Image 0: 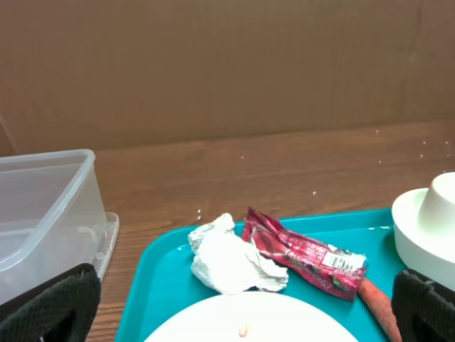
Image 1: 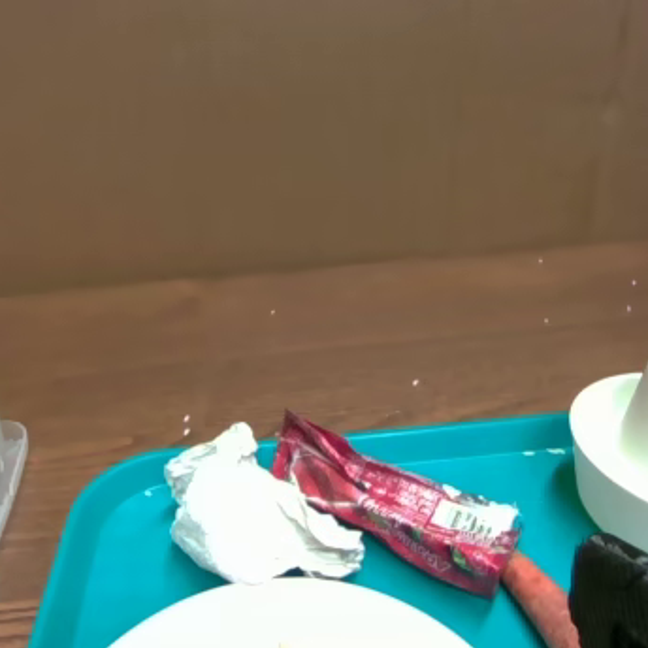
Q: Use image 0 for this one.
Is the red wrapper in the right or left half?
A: Right
